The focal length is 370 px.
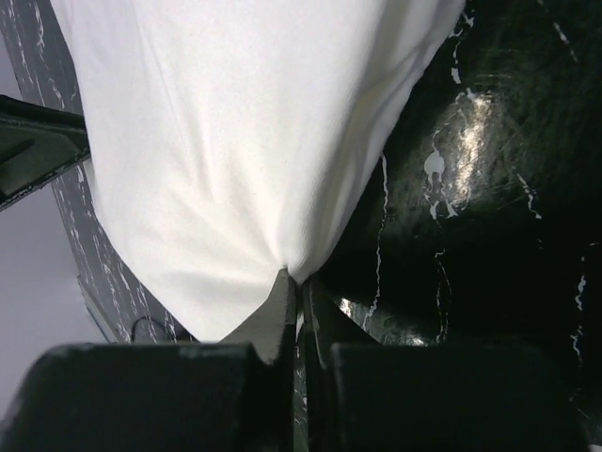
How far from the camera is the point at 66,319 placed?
2.589ft

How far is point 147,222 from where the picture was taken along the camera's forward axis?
0.198m

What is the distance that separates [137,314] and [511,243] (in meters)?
0.435

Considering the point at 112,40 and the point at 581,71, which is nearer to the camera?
the point at 581,71

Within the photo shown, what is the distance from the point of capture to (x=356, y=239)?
5.04 inches

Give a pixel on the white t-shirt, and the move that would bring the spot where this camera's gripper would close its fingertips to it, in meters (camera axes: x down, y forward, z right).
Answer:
[235,140], offset (-0.053, -0.011, -0.024)

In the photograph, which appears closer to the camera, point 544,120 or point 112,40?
point 544,120

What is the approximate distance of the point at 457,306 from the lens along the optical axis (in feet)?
0.348

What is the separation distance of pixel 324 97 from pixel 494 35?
4.3 cm

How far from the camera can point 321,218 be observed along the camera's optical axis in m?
0.120

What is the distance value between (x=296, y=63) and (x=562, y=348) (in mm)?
103

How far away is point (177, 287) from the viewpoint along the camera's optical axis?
193 millimetres

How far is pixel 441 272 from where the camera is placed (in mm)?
107

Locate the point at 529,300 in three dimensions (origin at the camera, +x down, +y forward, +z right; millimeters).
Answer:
(18, 90, 56)

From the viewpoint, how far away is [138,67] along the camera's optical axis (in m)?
0.176

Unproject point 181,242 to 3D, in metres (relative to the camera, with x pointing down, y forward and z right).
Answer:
(0.006, 0.182, -0.061)

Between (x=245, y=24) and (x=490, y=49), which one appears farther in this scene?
(x=245, y=24)
